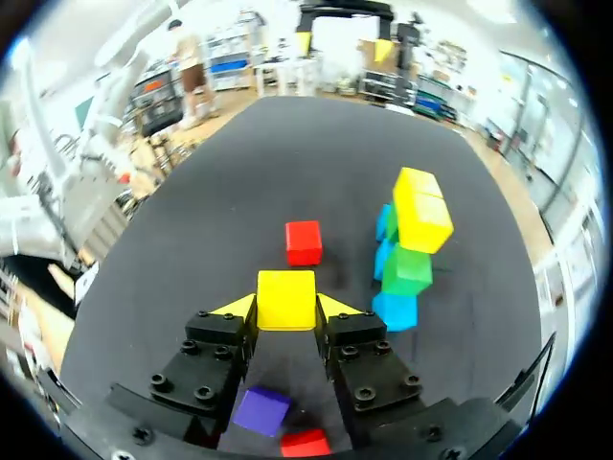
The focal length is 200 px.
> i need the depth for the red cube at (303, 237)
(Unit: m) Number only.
0.179
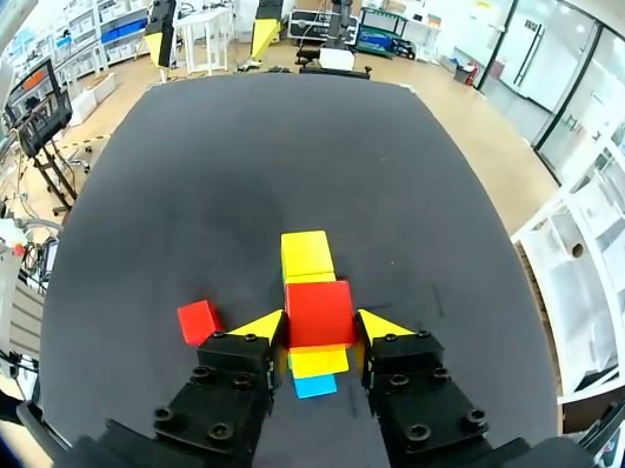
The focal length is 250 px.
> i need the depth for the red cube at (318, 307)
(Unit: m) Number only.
0.105
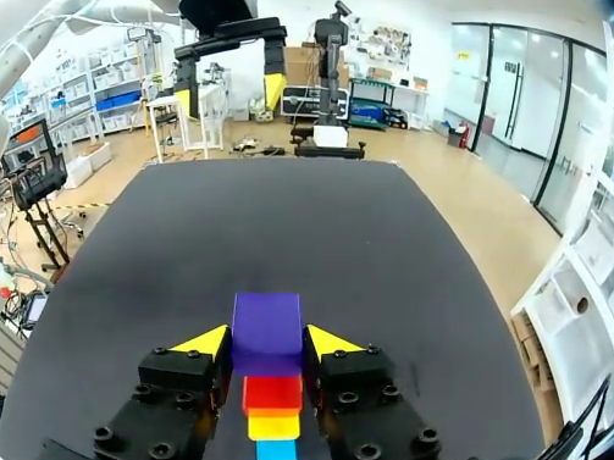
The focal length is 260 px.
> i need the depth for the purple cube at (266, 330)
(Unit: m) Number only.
0.100
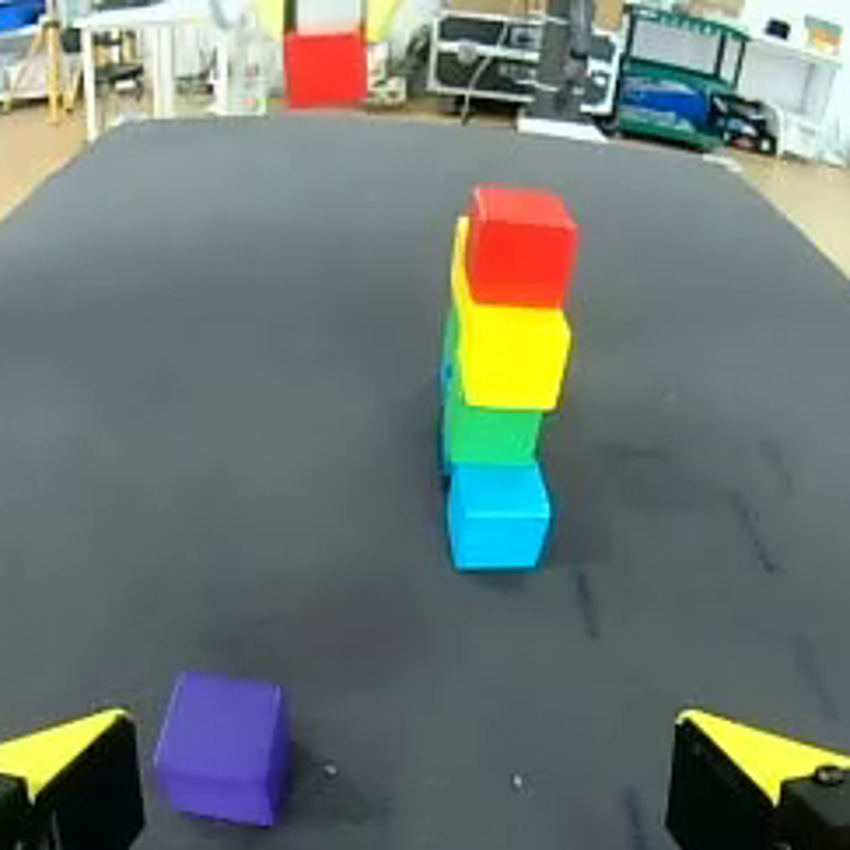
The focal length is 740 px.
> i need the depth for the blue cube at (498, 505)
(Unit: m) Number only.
0.252
